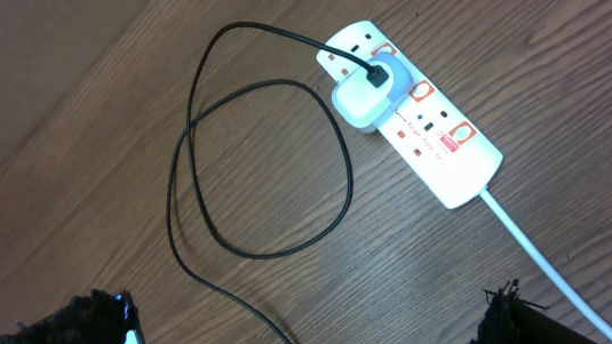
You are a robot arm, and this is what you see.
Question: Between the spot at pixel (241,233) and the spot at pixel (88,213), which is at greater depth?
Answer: the spot at pixel (88,213)

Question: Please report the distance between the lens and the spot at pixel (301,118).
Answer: ~41.5 centimeters

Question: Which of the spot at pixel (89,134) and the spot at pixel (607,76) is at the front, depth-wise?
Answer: the spot at pixel (607,76)

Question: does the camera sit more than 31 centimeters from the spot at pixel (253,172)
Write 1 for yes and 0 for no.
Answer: 1

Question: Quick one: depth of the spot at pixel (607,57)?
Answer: ~31.6 centimeters

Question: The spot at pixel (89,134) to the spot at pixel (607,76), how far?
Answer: ~61.3 centimeters

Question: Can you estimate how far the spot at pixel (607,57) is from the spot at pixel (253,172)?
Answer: ~35.3 centimeters

